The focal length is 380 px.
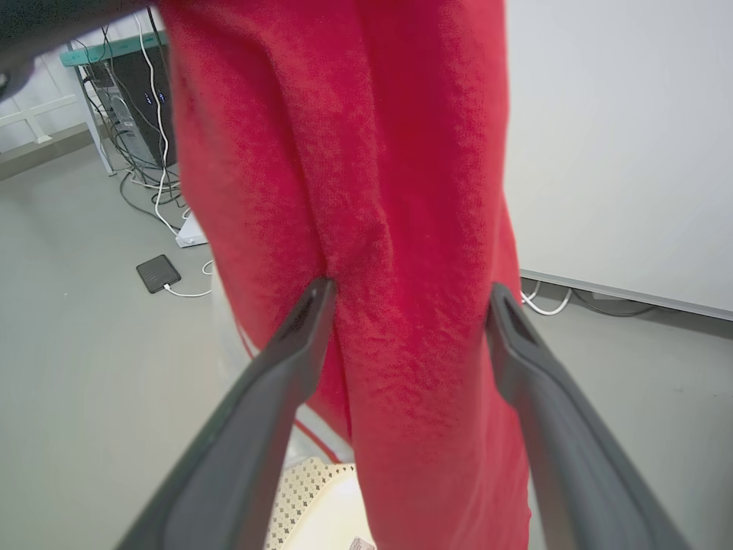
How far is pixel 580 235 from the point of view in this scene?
604mm

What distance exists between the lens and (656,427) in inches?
19.74

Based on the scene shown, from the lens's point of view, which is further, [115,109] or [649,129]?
[115,109]

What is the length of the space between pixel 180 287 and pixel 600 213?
3.208 ft

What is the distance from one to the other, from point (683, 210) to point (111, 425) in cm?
102.5

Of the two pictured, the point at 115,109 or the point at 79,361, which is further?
the point at 115,109

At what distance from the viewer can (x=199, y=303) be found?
947mm

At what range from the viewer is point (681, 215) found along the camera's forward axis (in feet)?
1.633

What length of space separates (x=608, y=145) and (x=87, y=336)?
1140 millimetres

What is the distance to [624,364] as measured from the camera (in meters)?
0.591

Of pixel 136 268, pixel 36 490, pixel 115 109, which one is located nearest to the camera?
pixel 36 490

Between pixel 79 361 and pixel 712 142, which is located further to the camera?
pixel 79 361

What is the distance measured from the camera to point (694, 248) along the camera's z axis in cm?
51.4

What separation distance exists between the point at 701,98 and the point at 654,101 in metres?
0.052

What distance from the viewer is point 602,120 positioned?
0.487 metres

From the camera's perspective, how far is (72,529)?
575 millimetres

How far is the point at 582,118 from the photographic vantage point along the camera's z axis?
0.499 m

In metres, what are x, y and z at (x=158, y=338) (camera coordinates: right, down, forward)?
(-0.460, 0.140, 0.877)

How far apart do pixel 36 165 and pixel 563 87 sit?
2.669 m

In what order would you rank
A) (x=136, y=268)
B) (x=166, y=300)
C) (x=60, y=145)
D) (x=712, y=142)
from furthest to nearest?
(x=60, y=145), (x=136, y=268), (x=166, y=300), (x=712, y=142)

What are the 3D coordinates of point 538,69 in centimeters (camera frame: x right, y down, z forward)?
(24.2, -29.2, 49.4)

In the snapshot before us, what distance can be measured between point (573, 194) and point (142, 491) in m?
0.822

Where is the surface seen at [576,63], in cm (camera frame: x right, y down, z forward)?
(28.2, -28.7, 46.4)
